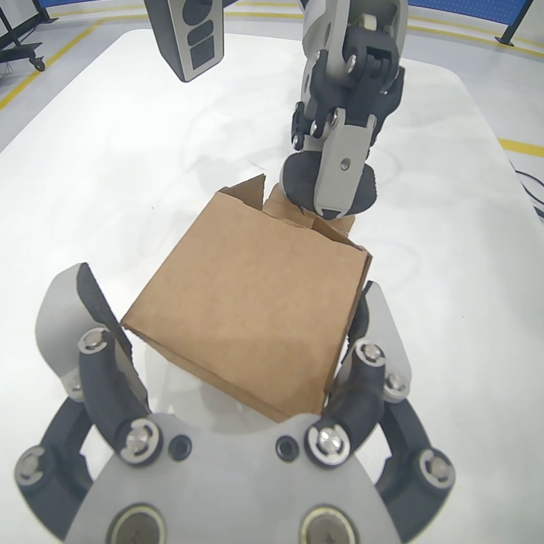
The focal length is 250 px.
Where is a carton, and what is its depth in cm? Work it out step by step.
Location: (252, 305)
Opposite edges: (178, 242), (345, 338)
Apparent size = sqrt((345 - 178)^2 + (338 - 242)^2) = 193 px
Actual size ≈ 8.3 cm
Depth = focal length * actual size / apparent size = 250 * 8.3 / 193 = 10.8 cm
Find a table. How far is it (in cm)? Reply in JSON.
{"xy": [22, 174], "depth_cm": 25.4}
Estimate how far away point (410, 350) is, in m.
0.17
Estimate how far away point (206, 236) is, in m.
0.12
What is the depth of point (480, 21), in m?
1.82
